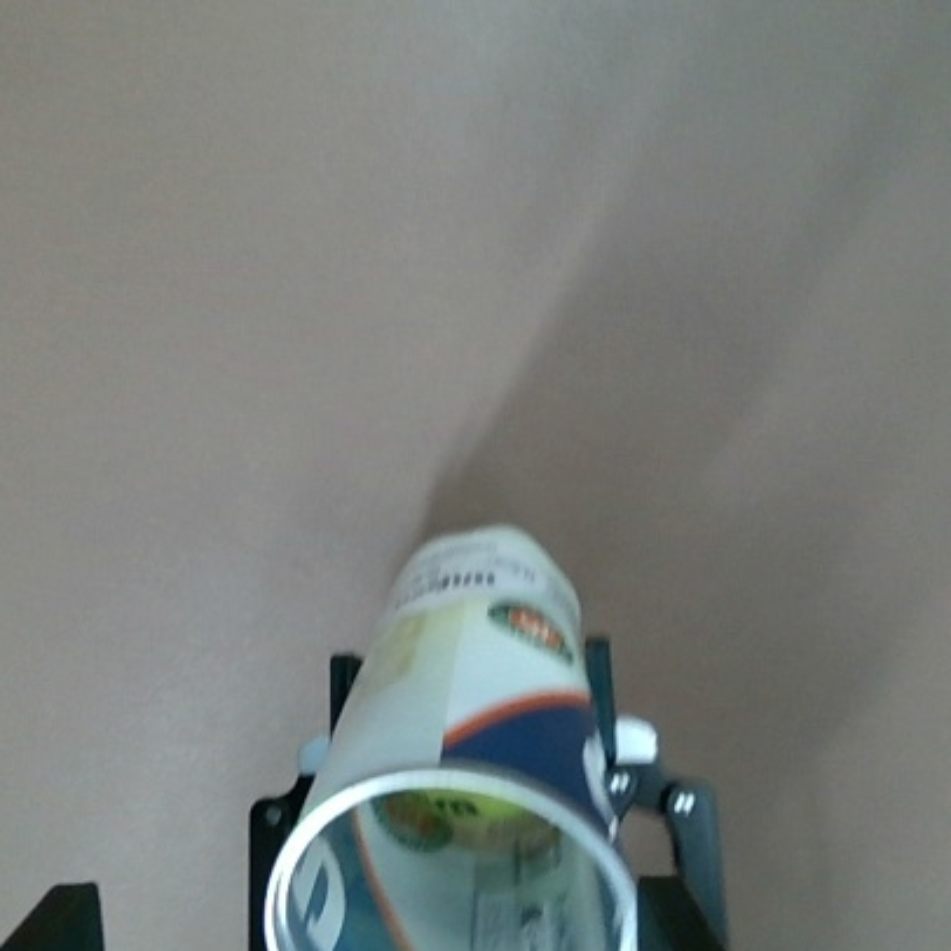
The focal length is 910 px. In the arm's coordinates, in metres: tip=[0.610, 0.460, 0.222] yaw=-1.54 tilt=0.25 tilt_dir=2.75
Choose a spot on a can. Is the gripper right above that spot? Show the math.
Can: at (450, 902)
Spot straight below the gripper: (453, 532)
Gap right in the picture ≈ 0.011 m
Gap up in the picture ≈ -0.036 m
Picture right, in the arm's axes = (cos(yaw), sin(yaw)) = (cos(-1.54), sin(-1.54)) = (0.031, -1.000)
Picture up, in the arm's axes = (-sin(yaw), cos(yaw)) = (1.000, 0.031)
Move = gap right * picture right + gap up * picture up = 0.011 * (0.031, -1.000) + (-0.036) * (1.000, 0.031) = (-0.036, -0.012) m
New position = tip + move = (0.610, 0.460) + (-0.036, -0.012) = (0.574, 0.448) m
Distance to move = sqrt((-0.036)^2 + (-0.012)^2) = 0.038 m
Lined up (within 0.02 m)? 0.038 >= 0.02, so no
